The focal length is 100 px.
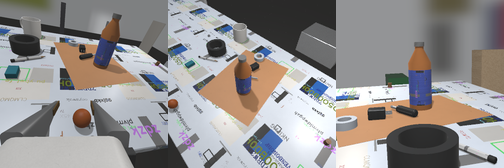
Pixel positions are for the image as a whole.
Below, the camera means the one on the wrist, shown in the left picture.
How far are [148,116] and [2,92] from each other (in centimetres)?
39.2

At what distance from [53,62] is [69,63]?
67mm

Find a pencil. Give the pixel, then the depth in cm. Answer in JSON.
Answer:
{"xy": [26, 59], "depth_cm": 37.1}

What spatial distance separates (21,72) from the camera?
1.049 feet

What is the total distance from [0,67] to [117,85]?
388 mm

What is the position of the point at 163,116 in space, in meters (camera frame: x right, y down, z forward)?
(0.235, 0.095, 0.299)

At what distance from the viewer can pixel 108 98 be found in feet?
1.017

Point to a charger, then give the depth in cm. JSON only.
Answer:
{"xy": [82, 48], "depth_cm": 51.7}

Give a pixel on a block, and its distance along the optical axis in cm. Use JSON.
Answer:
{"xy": [12, 72], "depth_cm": 28.9}

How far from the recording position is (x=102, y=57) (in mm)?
408

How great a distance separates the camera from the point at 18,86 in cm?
27.6

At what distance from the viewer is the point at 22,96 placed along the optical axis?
253mm

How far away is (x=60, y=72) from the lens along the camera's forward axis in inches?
14.35

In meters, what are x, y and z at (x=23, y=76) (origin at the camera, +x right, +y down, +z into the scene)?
(-0.185, -0.024, 0.310)

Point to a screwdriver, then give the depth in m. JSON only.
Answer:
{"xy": [86, 56], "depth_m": 0.473}

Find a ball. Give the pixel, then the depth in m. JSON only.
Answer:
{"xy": [82, 118], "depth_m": 0.199}

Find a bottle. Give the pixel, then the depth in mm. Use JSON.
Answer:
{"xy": [107, 42], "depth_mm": 371}

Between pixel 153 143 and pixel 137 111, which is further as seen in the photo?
pixel 137 111

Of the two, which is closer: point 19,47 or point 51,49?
point 19,47

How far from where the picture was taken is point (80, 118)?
19.9 cm

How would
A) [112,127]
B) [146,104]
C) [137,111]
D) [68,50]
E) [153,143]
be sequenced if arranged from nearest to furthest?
[112,127], [153,143], [137,111], [146,104], [68,50]

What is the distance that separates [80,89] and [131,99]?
166 mm

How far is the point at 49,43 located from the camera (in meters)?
0.541
